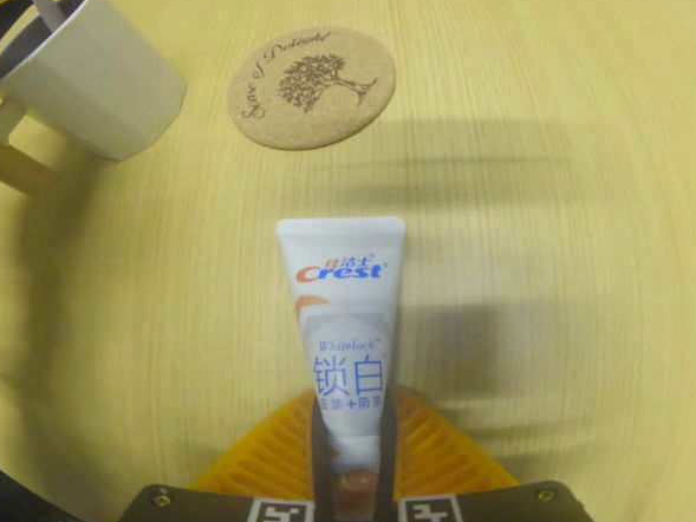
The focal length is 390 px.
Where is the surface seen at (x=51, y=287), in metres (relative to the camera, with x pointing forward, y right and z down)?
(0.214, -0.207, 0.019)

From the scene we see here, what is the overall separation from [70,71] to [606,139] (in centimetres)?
27.4

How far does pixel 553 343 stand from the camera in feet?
0.499

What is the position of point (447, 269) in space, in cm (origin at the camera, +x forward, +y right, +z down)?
(16.9, 4.4, 0.4)

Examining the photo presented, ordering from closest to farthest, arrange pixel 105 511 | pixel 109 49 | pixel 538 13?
pixel 109 49, pixel 105 511, pixel 538 13

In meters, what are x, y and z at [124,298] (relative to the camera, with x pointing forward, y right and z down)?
(0.197, -0.128, 0.023)

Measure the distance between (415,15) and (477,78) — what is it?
0.257ft

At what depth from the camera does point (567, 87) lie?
17.7cm

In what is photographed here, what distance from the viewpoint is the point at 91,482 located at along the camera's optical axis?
0.175 m

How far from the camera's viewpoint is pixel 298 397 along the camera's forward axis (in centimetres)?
13.9

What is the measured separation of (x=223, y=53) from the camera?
235 mm

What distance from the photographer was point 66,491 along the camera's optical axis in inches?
6.94

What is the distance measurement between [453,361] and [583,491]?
0.354ft

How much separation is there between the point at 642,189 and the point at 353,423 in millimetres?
186

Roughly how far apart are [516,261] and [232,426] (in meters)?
0.162

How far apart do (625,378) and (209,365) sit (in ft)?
0.664

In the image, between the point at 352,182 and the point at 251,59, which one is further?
the point at 251,59

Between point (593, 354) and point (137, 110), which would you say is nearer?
point (593, 354)

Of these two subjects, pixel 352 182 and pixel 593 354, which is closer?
pixel 593 354

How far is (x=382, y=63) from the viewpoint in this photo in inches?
7.95

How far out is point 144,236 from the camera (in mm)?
204

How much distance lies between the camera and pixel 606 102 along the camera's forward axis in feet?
0.559

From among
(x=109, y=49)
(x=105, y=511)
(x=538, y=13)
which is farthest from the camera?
(x=538, y=13)
